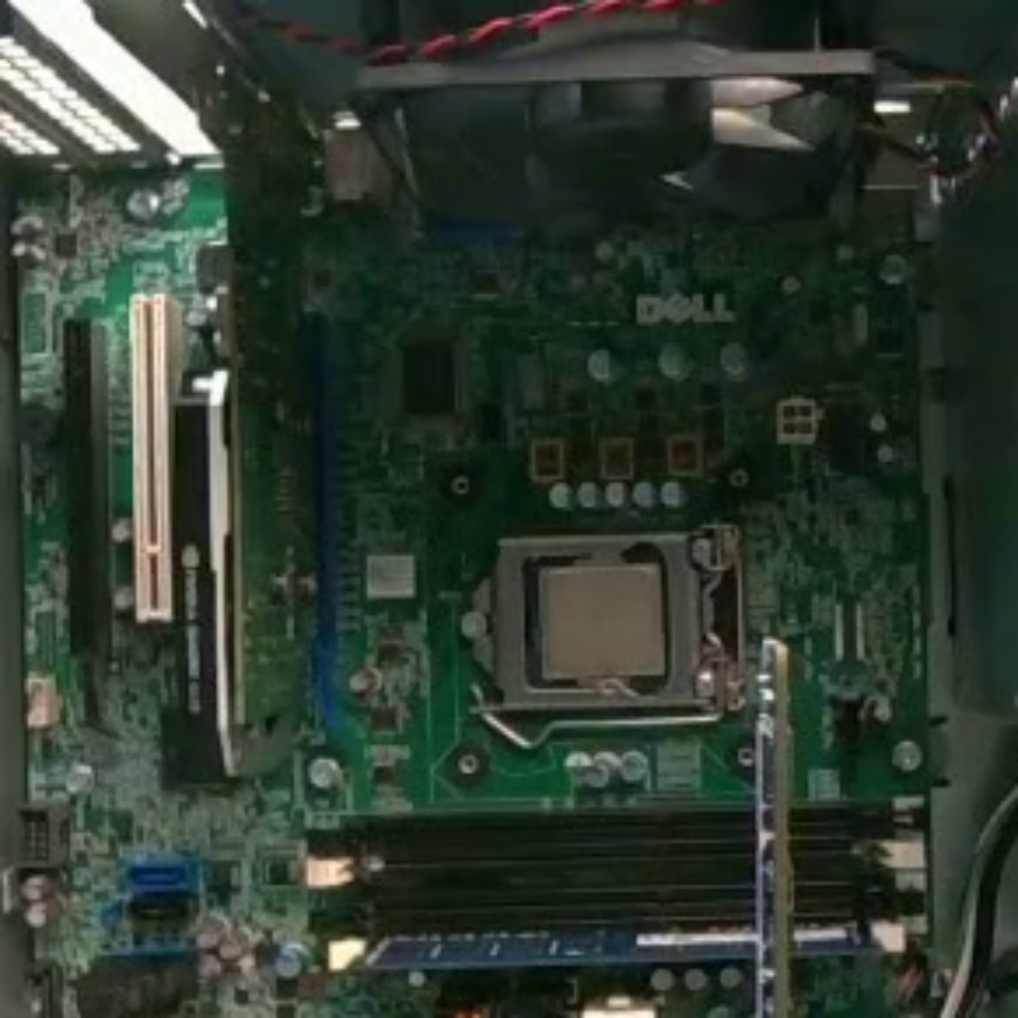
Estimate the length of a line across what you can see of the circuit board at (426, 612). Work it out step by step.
Real size ≈ 24.2 cm
Edges: (26, 612), (921, 612)
Size in the image = 921 − 26 = 895 px
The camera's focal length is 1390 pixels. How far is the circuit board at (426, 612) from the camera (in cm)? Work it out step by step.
Depth = focal length × real size / size in the image = 1390 × 24.2 / 895 = 37.6 cm
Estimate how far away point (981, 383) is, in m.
0.34
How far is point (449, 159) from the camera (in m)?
0.29
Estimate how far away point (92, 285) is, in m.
0.37
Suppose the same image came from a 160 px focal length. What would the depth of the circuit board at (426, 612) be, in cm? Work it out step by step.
Depth = focal length × real size / size in the image = 160 × 24.2 / 895 = 4.3 cm
